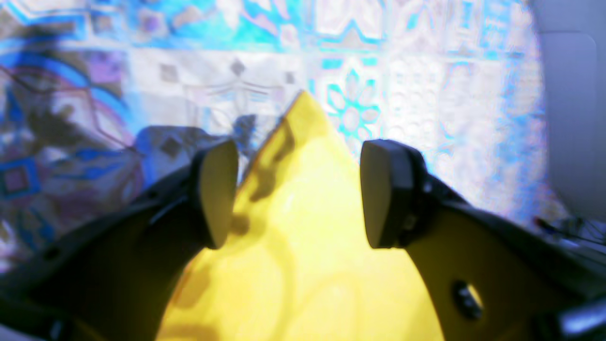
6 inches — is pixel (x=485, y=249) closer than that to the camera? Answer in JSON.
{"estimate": true}

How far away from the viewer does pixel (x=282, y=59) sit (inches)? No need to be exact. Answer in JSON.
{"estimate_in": 6}

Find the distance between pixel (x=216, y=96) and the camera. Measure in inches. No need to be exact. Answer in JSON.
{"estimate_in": 5}

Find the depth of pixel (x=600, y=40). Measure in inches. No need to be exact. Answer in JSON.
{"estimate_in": 17}

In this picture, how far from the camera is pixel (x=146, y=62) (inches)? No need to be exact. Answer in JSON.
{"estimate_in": 4}

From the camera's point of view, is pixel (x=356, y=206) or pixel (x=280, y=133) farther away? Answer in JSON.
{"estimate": "pixel (x=356, y=206)"}

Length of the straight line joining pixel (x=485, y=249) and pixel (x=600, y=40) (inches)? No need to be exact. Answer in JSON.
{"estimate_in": 25}

